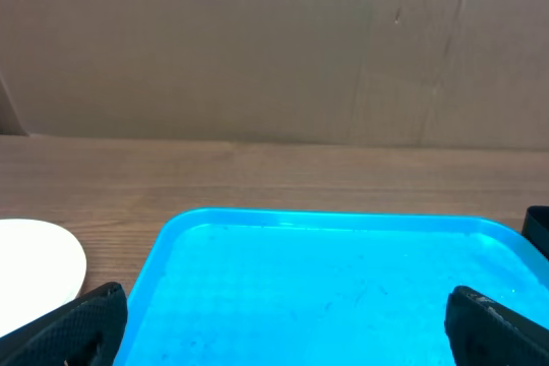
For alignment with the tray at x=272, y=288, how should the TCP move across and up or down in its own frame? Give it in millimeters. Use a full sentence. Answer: The in-plane displacement from the gripper axis to the tray at x=272, y=288 amounts to 14 millimeters to the left and 151 millimeters down.
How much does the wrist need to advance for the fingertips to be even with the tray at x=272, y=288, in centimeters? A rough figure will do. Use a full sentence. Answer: Only counting the approach direction, the tray at x=272, y=288 is forward of the fingertip plane by 16 centimeters.
